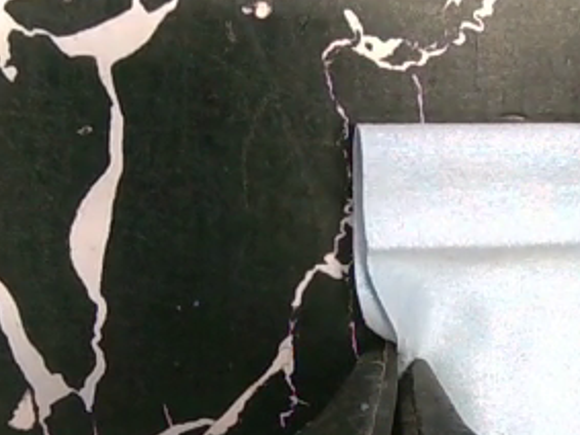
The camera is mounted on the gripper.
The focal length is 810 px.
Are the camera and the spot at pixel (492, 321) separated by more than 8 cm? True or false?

True.

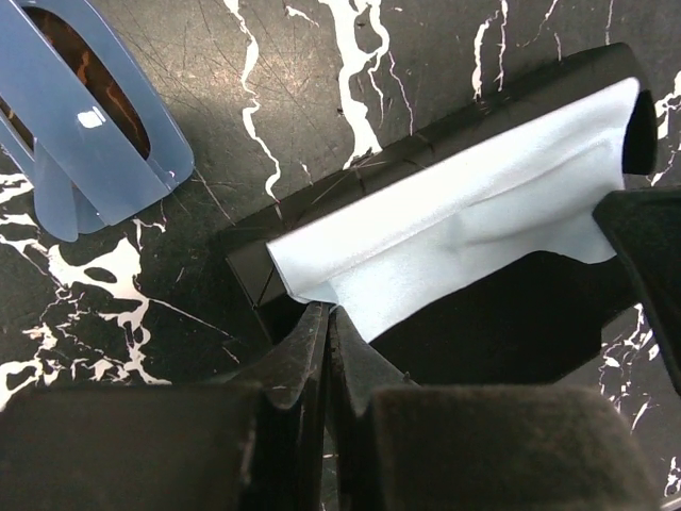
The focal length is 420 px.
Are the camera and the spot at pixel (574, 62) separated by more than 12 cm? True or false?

True.

